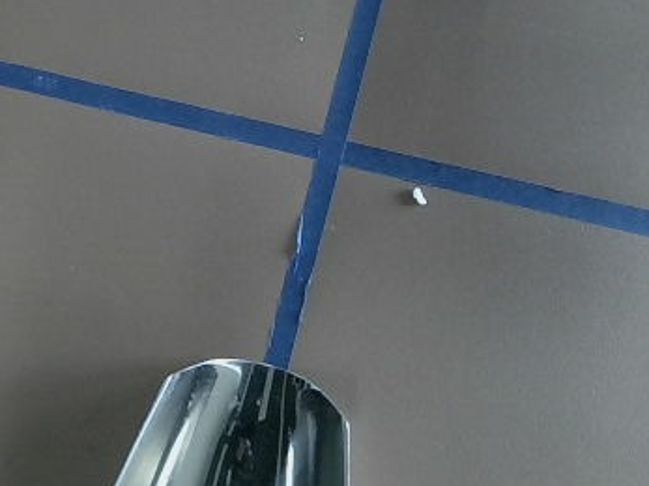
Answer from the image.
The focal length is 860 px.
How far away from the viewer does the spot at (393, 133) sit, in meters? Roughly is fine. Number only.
0.35

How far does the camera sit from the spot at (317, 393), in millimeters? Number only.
328

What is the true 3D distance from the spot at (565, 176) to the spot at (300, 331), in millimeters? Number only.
120

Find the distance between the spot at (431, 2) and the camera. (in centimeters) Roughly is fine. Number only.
36

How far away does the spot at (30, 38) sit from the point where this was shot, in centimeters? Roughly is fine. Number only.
35

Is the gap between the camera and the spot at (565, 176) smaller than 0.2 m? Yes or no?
no

